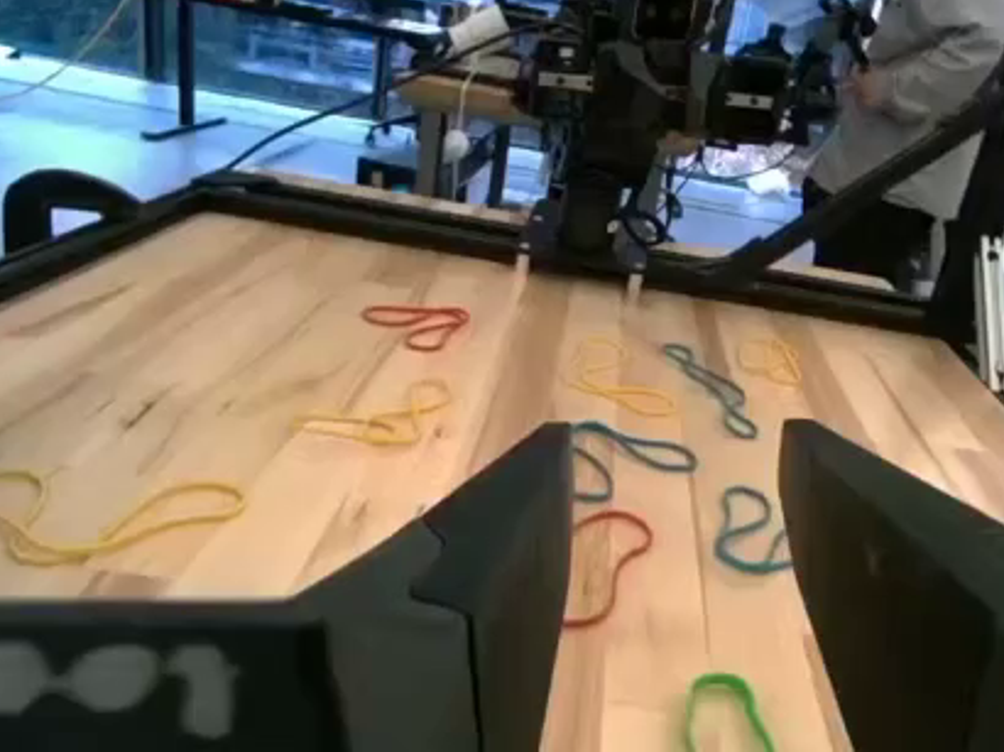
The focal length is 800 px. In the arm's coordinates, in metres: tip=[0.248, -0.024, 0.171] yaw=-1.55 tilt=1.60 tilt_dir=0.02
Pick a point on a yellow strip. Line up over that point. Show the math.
Yellow strip: pixel (33, 552)
Going straight down, the gripper lands: below the image
Gap right in the image ≈ -0.215 m
Gap up in the image ≈ 0.174 m
Image right, in the arm's axes = (cos(yaw), sin(yaw)) = (cos(-1.55), sin(-1.55)) = (0.021, -1.000)
Image up, in the arm's axes = (-sin(yaw), cos(yaw)) = (1.000, 0.021)
Move = gap right × image right + gap up × image up = -0.215 × (0.021, -1.000) + 0.174 × (1.000, 0.021) = (0.169, 0.219) m
Goal = tip + move = (0.248, -0.024) + (0.169, 0.219) = (0.417, 0.195) m
Length of the move = √(0.169² + 0.219²) = 0.277 m
Lined up before the move (within 0.02 m)? 0.277 ≥ 0.02, so no
